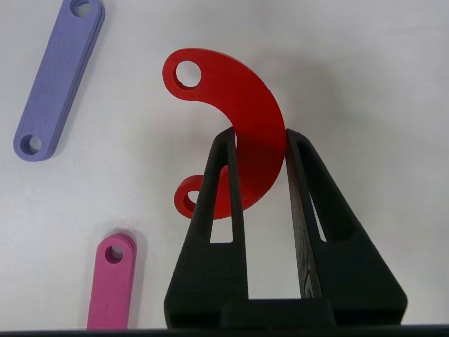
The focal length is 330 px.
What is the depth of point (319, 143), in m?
0.169
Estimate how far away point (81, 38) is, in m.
0.157
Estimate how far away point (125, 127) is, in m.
0.168
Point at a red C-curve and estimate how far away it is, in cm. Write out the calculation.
Pixel: (241, 106)
Edges: (192, 48), (275, 179)
Size in the image = sqrt((275 - 192)**2 + (179 - 48)**2) = 155 px
Real size ~ 5.9 cm
Distance = focal length * real size / size in the image = 330 * 5.9 / 155 = 12.6 cm
